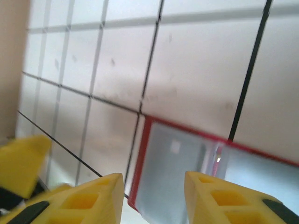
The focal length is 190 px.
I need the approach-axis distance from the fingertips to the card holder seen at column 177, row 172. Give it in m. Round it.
About 0.06 meters.

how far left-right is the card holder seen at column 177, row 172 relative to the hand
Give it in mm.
25 millimeters right.

